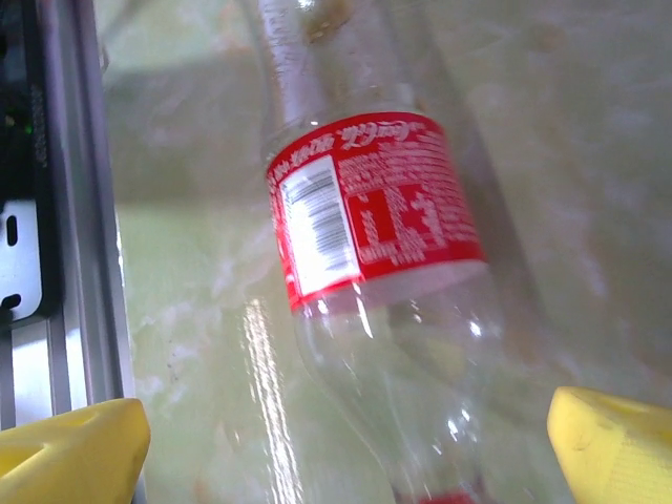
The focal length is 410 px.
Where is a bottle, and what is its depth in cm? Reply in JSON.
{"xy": [379, 254], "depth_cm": 10.8}
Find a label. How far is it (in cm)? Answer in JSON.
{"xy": [368, 200], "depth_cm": 11.0}
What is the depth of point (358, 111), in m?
0.115
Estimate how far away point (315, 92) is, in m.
0.186
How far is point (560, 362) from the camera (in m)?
0.144
